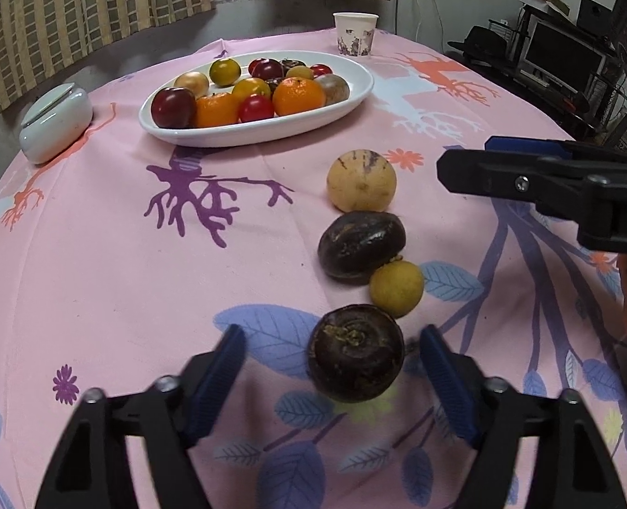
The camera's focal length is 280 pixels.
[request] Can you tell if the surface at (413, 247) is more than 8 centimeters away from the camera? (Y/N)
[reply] Y.
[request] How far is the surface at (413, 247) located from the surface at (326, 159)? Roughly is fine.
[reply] Approx. 10 centimeters.
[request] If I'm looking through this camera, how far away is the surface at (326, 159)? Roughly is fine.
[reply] Approx. 21 centimeters.
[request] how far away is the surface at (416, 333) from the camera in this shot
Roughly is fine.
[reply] Approx. 13 centimeters.
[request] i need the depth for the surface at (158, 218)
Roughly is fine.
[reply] Approx. 18 centimeters.
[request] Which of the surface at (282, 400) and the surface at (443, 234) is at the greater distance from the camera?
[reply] The surface at (443, 234).
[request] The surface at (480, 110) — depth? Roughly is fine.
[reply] Approx. 27 centimeters.
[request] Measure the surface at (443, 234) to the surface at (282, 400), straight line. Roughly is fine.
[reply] Approx. 14 centimeters.
